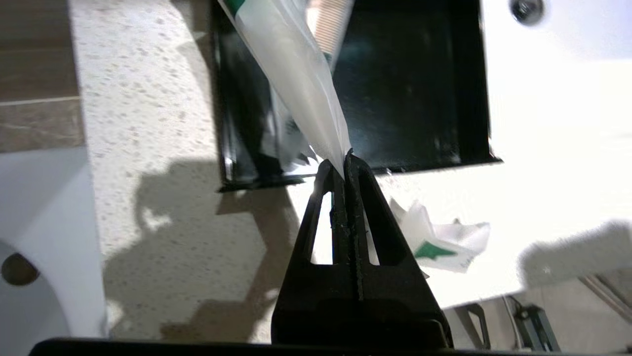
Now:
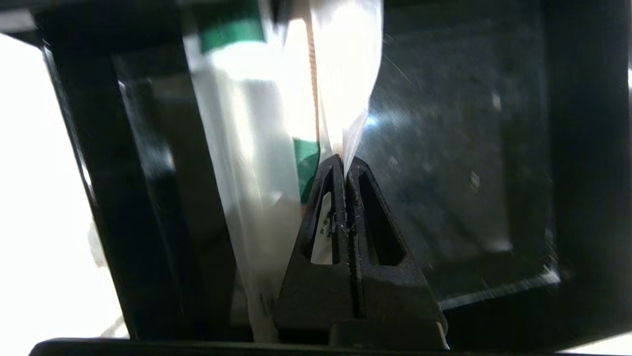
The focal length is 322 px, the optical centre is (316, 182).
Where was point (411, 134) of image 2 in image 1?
[373, 58]
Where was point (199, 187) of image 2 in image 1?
[246, 71]
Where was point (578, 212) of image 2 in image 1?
[467, 110]
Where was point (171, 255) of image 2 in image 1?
[224, 110]
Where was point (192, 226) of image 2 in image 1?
[239, 94]
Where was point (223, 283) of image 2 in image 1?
[253, 132]
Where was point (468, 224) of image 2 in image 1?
[405, 116]
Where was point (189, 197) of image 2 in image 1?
[240, 76]
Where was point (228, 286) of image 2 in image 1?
[256, 134]
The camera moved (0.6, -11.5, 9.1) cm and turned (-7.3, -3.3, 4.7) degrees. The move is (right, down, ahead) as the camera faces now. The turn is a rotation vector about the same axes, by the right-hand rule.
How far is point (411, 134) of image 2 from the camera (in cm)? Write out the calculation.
Match in image 1: (373, 58)
Lens distortion: small
With the camera's turn undone = (373, 58) rotated by (7.3, 3.3, -4.7) degrees = (384, 1)
Shift in y = 1 - 134 = -133 px
Pixels from centre = 1 - 182 = -181 px
Depth = (focal length * move down - pixels from centre * move ahead) / shift = (322 * (-11.5) - (-181) * 9.1) / (-133) = (-3703 - (-1647.1)) / (-133) = -2055.9 / (-133) = 15.5 cm
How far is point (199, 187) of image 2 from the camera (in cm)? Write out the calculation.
Match in image 1: (246, 71)
Lens distortion: small
With the camera's turn undone = (246, 71) rotated by (7.3, 3.3, -4.7) degrees = (251, 30)
Shift in y = 30 - 187 = -157 px
Pixels from centre = 30 - 182 = -152 px
Depth = (focal length * move down - pixels from centre * move ahead) / shift = (322 * (-11.5) - (-152) * 9.1) / (-157) = (-3703 - (-1383.2)) / (-157) = -2319.8 / (-157) = 14.8 cm
